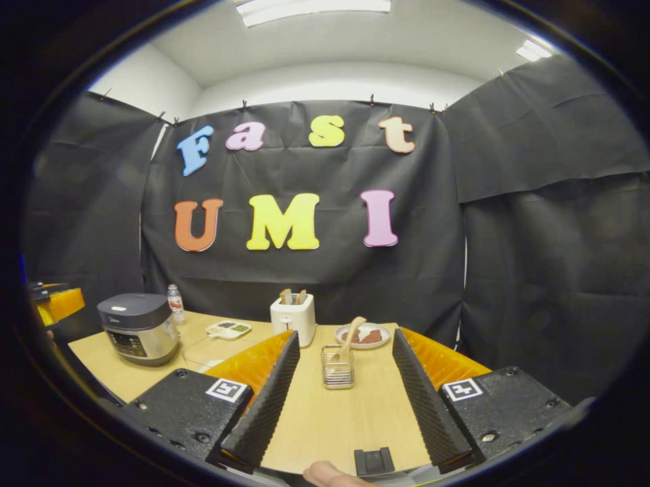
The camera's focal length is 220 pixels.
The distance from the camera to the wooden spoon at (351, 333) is 53.8cm.
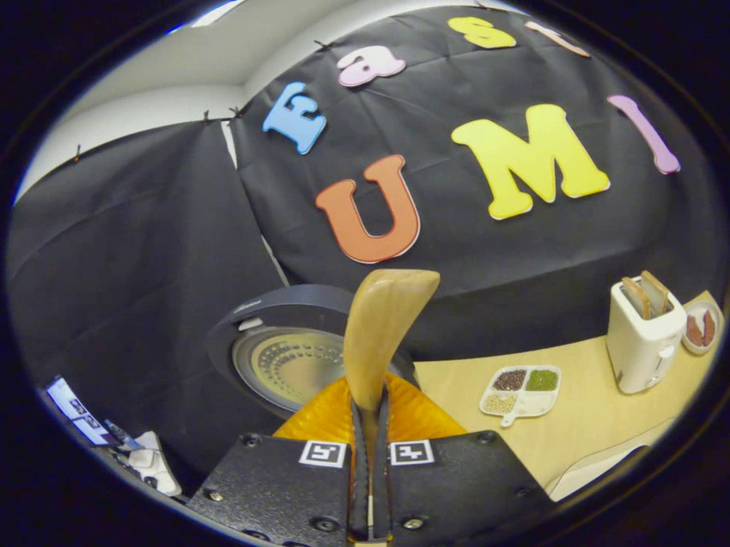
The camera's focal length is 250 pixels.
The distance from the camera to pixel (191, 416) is 57.9cm.
